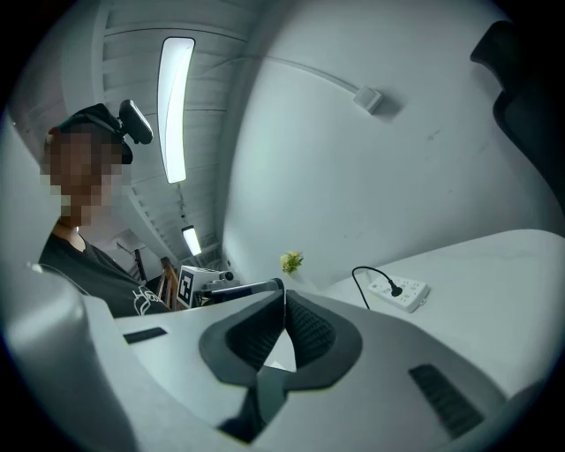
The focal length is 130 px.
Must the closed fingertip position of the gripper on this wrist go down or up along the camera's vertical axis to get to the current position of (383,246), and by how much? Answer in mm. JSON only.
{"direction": "down", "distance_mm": 49}

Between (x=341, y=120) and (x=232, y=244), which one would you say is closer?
(x=341, y=120)

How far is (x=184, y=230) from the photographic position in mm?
1867

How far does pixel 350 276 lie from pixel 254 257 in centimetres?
132.8

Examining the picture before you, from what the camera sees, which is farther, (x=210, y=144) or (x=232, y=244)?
(x=232, y=244)

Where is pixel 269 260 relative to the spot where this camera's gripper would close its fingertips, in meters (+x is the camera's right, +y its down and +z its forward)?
(-0.149, 0.351, 1.359)

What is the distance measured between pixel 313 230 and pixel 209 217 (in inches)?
99.49

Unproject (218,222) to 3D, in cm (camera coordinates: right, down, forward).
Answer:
(-138.3, -6.5, 266.6)

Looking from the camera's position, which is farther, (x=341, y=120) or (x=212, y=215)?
(x=212, y=215)

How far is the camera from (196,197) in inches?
75.74

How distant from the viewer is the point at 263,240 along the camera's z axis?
1401 mm

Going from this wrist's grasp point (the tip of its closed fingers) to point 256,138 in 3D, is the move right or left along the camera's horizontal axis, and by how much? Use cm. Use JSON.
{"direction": "left", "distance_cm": 20.4}

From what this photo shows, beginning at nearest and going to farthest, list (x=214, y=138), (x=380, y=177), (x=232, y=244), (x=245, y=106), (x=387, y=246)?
(x=380, y=177), (x=387, y=246), (x=245, y=106), (x=214, y=138), (x=232, y=244)

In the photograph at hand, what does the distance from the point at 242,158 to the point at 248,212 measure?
22.29 inches

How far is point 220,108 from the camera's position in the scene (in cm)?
104.7

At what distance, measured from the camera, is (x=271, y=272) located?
5.116ft

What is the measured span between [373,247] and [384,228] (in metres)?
0.117

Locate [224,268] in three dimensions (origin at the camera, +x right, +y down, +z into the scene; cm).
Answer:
(-196.6, 146.3, 412.0)

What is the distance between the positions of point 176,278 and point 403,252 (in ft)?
11.190

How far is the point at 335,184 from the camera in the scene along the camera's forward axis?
24.56 inches

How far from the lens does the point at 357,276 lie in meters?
0.656

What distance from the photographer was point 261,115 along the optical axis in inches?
31.27

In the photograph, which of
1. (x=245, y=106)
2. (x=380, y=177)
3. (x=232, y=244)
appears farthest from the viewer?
(x=232, y=244)

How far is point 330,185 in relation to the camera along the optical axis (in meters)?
0.647

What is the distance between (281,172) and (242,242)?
1374 mm

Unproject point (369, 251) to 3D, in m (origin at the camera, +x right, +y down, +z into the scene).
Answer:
(0.436, 0.132, 0.601)

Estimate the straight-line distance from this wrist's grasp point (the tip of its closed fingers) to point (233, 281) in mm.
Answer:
175
